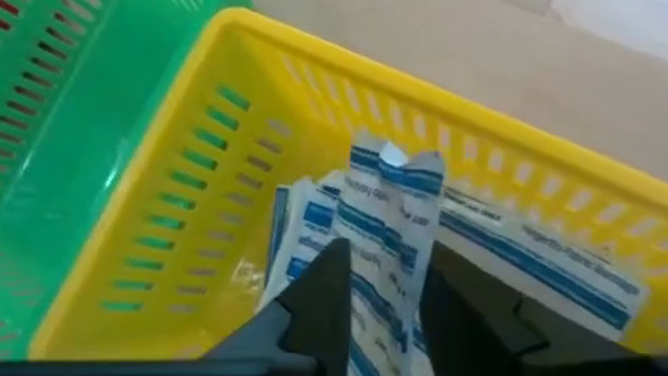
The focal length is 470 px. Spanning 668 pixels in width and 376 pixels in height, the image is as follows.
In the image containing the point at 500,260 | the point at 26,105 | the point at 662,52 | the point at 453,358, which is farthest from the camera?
the point at 26,105

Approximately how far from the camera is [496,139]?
0.10 metres

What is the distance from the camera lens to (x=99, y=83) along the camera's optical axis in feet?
0.69

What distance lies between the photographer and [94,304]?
0.13 metres

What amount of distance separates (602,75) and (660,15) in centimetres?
2.7

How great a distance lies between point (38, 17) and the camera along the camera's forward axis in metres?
0.19

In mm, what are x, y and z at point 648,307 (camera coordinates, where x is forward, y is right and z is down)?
(118, 81, 31)

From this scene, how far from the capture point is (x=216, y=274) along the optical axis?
168mm

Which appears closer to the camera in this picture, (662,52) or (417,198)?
(417,198)

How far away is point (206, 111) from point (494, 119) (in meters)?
0.08

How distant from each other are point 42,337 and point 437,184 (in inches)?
4.36

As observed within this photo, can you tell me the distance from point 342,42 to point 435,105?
0.09 meters

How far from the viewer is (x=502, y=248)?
4.92 inches

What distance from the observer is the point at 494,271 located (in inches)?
4.89

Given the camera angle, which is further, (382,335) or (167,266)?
(167,266)

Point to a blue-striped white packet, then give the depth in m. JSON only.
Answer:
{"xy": [385, 208], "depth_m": 0.122}

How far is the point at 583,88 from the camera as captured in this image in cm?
15.0

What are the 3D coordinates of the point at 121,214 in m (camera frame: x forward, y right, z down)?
(0.127, -0.057, 0.007)

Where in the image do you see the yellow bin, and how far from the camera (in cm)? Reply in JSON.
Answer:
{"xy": [178, 215], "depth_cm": 14.3}
